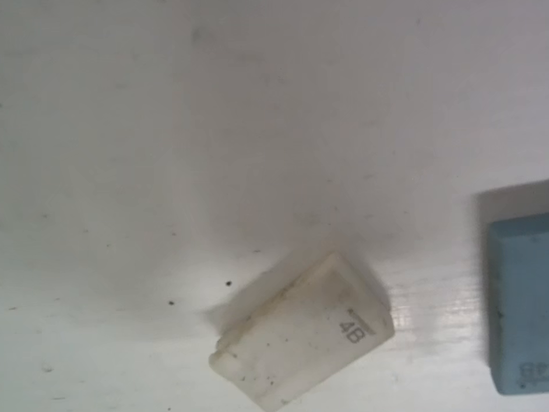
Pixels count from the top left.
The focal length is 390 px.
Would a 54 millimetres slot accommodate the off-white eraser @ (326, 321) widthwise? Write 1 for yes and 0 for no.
1
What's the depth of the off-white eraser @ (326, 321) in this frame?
9.8 centimetres
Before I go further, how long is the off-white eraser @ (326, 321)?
4.5 centimetres
